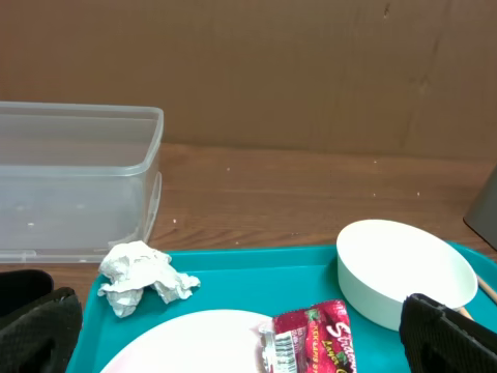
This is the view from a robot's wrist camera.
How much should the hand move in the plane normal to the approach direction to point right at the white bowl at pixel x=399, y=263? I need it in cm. Shift 16.4 centimeters right and 15.3 centimeters down.
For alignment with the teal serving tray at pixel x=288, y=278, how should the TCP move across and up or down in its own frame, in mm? You'd move 46 millimeters right and 157 millimeters down.
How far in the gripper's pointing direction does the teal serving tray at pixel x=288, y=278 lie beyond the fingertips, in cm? 19.1 centimeters or so.
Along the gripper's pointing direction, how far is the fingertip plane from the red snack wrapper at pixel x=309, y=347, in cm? Approximately 8.6 centimeters.
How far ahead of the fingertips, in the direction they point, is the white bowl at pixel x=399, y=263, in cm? Around 20.9 centimeters to go.
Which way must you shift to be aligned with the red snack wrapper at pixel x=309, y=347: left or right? Right, no doubt.
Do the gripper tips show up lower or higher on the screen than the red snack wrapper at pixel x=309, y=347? In the picture, the gripper tips appear higher than the red snack wrapper at pixel x=309, y=347.
